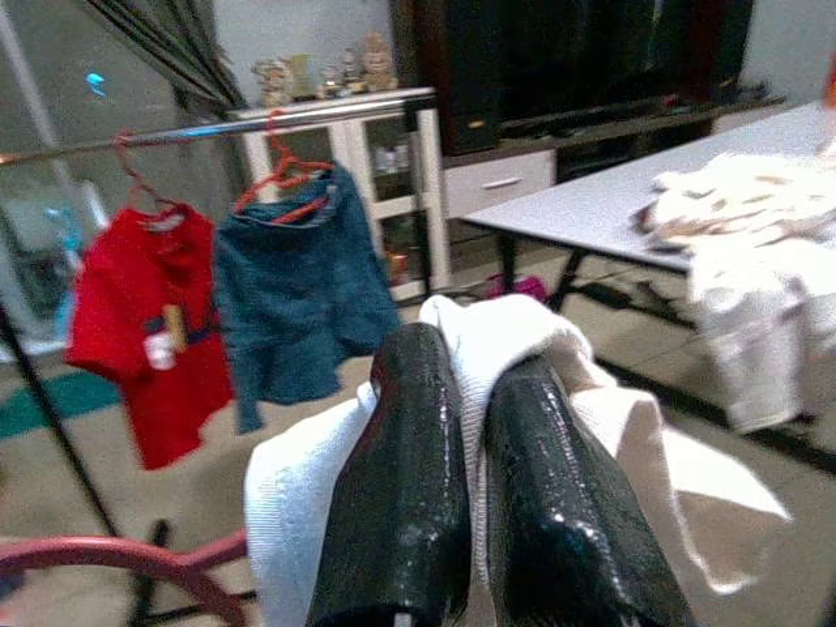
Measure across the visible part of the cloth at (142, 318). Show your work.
Actual size ≈ 40.5 cm
Opposite edges: (130, 207), (159, 467)
Size in pixels = sqrt((159 - 130)^2 + (467 - 207)^2) = 262 px
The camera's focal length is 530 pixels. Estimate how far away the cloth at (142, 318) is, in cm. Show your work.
Distance from the camera = focal length * actual size / size in pixels = 530 * 40.5 / 262 = 81.9 cm
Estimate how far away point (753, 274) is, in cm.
58.1
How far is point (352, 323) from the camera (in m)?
0.961
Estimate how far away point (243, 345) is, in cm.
78.3
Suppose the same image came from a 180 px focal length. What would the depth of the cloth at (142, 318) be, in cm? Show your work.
Distance from the camera = focal length * actual size / size in pixels = 180 * 40.5 / 262 = 27.8 cm
